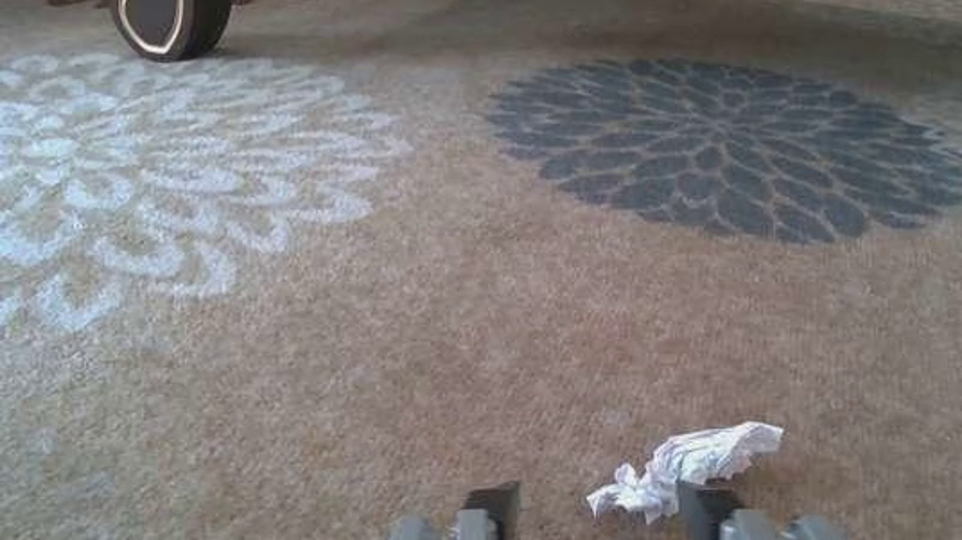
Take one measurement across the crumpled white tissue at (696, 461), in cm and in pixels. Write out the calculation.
Physical span ≈ 6.4 cm
Edges: (612, 510), (762, 423)
Span in pixels = √((762 − 612)² + (510 − 423)²) = 173 px
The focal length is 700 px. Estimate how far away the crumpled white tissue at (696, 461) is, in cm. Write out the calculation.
Depth = focal length × physical span ÷ span in pixels = 700 × 6.4 ÷ 173 = 25.9 cm
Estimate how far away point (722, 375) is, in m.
0.315
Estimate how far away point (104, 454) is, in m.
0.255
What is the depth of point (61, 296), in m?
0.329
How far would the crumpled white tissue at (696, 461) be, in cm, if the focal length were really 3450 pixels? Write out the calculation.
Depth = focal length × physical span ÷ span in pixels = 3450 × 6.4 ÷ 173 = 127.6 cm
